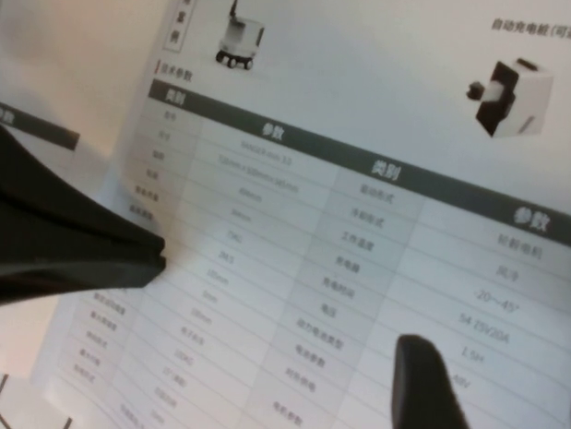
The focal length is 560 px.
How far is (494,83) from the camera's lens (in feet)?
0.570

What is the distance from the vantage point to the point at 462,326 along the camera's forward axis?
167 mm

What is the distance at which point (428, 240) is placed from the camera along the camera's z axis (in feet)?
0.578

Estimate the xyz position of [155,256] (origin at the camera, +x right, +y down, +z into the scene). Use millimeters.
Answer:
(-51, 16, 217)

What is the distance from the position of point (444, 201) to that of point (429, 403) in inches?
3.92

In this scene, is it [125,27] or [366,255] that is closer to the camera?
[366,255]

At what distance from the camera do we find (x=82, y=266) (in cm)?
18.9

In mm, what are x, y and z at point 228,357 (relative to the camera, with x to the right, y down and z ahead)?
(-21, 53, 207)

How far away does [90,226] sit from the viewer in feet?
0.625

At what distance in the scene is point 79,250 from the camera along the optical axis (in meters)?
0.185

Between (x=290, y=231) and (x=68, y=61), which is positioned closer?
(x=290, y=231)

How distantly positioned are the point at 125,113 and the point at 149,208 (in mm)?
47

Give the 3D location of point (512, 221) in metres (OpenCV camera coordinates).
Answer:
(0.066, 0.002, 0.165)

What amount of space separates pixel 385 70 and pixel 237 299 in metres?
0.098

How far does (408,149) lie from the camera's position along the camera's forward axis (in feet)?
0.604

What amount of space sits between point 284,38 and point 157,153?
0.072 meters

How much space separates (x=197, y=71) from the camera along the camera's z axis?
0.769 feet

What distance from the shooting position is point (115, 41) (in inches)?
10.13

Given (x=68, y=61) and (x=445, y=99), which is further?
(x=68, y=61)

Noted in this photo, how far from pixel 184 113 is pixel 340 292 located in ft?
0.337

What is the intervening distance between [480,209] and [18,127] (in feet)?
0.685
